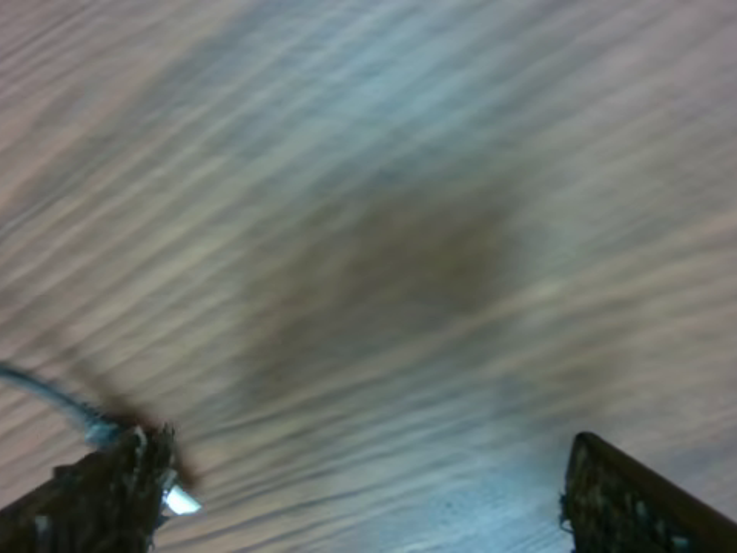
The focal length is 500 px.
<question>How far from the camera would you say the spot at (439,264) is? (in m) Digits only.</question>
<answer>0.160</answer>
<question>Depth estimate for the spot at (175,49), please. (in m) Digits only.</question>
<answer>0.154</answer>
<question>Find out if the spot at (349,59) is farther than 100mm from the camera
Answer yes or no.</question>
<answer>yes</answer>
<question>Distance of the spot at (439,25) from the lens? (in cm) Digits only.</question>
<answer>14.8</answer>
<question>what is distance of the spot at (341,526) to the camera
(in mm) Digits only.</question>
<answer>177</answer>
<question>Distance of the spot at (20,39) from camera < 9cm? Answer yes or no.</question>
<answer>no</answer>
